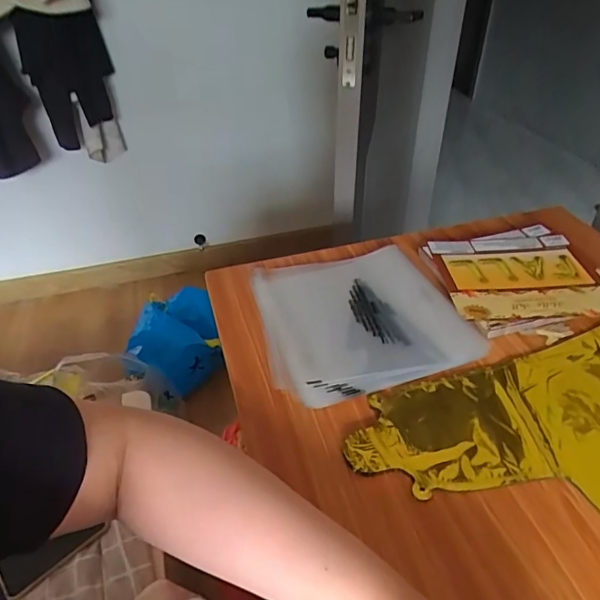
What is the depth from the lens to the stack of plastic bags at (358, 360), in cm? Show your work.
Edge pixels: (274, 385), (485, 337)
Real span parallel to the image plane: about 24.9 cm
Span in pixels = sqrt((485 - 274)^2 + (385 - 337)^2) = 216 px
Focal length: about 480 px
Distance = focal length * real span / span in pixels = 480 * 24.9 / 216 = 55.3 cm
